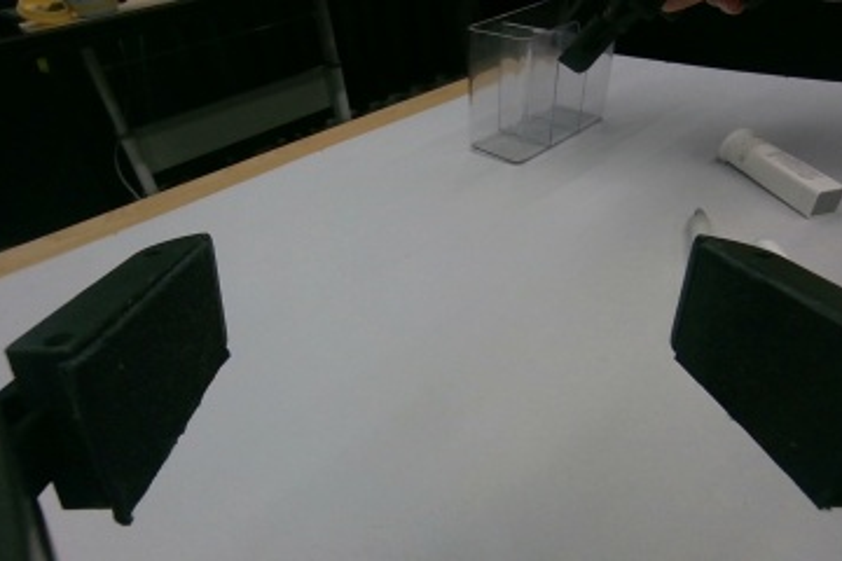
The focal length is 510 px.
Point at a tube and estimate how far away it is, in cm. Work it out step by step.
Position in the image: (780, 171)
Opposite edges: (722, 141), (836, 207)
Span in the image = sqrt((836 - 722)^2 + (207 - 141)^2) = 132 px
True span: about 9.0 cm
Distance from the camera = focal length * true span / span in the image = 510 * 9.0 / 132 = 34.8 cm
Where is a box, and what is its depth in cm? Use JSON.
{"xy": [539, 80], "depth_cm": 39.7}
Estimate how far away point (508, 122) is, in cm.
42.0
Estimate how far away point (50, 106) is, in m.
1.466
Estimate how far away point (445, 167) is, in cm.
44.0
